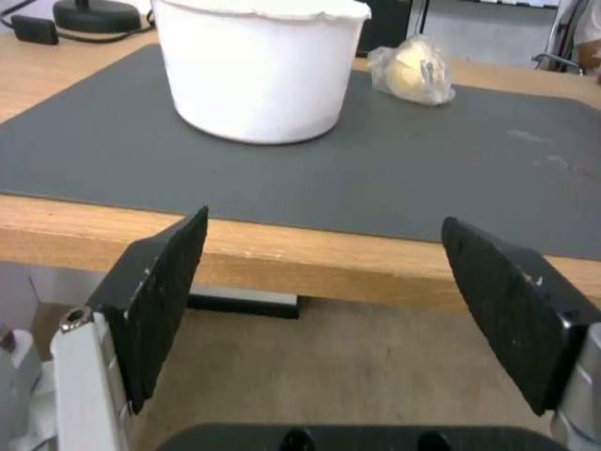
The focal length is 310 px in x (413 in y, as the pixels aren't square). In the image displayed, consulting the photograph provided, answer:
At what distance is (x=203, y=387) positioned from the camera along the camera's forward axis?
3.239 feet

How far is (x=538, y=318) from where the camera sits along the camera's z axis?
8.0 cm

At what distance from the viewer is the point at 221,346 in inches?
43.02

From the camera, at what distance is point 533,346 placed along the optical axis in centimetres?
8.2

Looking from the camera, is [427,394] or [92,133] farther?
[427,394]

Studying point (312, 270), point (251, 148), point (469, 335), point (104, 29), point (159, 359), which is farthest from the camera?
point (469, 335)

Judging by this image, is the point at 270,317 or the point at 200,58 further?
the point at 270,317

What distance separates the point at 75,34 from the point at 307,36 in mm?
518

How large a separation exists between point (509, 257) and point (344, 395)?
1.02 meters

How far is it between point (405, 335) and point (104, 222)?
3.881ft

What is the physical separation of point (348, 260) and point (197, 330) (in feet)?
3.42

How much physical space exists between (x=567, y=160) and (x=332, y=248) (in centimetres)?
33.4

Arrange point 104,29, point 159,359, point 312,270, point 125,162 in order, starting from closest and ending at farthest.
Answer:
point 159,359 < point 312,270 < point 125,162 < point 104,29

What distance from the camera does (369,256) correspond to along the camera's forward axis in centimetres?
21.2

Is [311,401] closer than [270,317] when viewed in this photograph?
Yes

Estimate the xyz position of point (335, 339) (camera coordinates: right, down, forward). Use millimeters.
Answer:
(137, 322, 1159)

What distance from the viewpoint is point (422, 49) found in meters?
0.43

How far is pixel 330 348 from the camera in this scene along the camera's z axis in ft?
3.70

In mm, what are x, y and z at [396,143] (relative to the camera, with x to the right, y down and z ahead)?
(109, -71, 339)

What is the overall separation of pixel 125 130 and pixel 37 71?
20.6 centimetres

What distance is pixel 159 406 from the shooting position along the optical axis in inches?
36.75

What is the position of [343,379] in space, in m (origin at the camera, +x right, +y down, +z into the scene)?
(0.153, 0.398, 1.054)

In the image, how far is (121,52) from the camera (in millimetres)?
484
